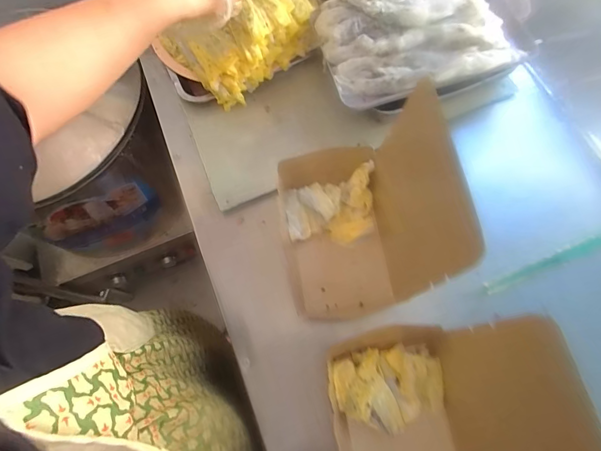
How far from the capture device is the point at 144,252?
3.199 feet

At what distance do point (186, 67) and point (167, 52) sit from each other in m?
0.045

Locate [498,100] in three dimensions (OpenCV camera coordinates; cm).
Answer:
(31.7, -19.9, 58.1)

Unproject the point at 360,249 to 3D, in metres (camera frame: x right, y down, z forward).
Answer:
(0.085, 0.033, 0.511)

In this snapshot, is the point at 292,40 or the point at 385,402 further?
the point at 292,40

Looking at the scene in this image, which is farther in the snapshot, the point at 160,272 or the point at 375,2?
the point at 160,272

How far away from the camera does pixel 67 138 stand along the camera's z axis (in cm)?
64.6

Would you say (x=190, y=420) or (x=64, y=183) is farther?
(x=64, y=183)

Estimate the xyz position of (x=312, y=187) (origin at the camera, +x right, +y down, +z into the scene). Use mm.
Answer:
(17, -56, 537)

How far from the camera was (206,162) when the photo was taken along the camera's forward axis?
58.0cm

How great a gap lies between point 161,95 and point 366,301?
48.2 centimetres

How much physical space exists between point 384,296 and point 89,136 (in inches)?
22.91

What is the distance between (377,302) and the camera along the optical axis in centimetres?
47.6

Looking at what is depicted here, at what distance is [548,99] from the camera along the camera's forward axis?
0.573 m

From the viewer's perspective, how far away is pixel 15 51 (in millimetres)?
297

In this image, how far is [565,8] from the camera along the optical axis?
142.4cm

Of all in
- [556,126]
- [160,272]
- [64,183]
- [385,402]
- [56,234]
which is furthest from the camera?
[160,272]

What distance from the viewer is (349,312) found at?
18.87 inches

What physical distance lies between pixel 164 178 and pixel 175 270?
54.4cm

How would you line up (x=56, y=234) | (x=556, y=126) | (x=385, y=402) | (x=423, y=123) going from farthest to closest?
(x=56, y=234), (x=556, y=126), (x=423, y=123), (x=385, y=402)

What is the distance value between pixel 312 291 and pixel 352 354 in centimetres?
9.6

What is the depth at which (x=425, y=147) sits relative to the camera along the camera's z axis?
502mm

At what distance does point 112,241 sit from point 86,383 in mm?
739
